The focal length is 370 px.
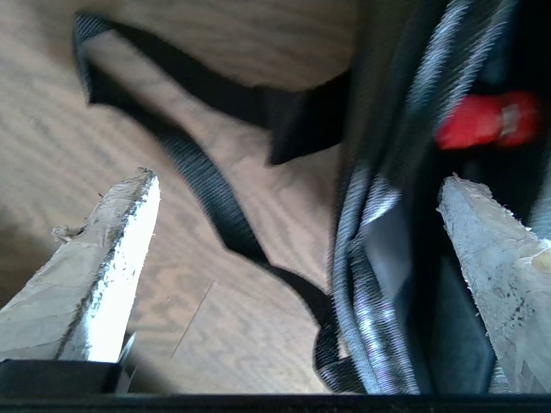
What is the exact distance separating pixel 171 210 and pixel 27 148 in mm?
117

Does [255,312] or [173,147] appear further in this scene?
[255,312]

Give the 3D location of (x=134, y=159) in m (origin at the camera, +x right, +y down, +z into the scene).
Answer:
(-0.104, -0.034, 0.272)

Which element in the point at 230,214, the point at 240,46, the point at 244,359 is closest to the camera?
the point at 240,46

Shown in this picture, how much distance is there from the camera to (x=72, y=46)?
0.774ft

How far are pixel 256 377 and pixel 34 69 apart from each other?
33.7 centimetres

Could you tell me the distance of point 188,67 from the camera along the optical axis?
235 mm

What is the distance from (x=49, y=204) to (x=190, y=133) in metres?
0.143

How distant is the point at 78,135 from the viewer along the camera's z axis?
0.267 meters

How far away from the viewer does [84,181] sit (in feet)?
0.938

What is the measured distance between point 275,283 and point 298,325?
0.177ft

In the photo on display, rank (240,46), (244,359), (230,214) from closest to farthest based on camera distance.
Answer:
(240,46)
(230,214)
(244,359)

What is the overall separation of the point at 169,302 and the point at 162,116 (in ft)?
0.582

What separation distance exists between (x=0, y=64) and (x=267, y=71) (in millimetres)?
183

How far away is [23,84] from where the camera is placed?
25.2 cm

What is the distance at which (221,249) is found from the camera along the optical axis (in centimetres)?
30.5

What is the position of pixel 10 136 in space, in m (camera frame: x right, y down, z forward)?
(-0.200, -0.052, 0.273)

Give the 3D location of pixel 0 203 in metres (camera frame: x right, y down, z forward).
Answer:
(-0.231, -0.003, 0.305)

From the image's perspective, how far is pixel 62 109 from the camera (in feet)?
0.846

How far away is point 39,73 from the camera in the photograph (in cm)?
24.7

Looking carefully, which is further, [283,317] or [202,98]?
[283,317]

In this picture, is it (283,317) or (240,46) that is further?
(283,317)

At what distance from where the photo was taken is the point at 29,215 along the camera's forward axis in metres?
0.309
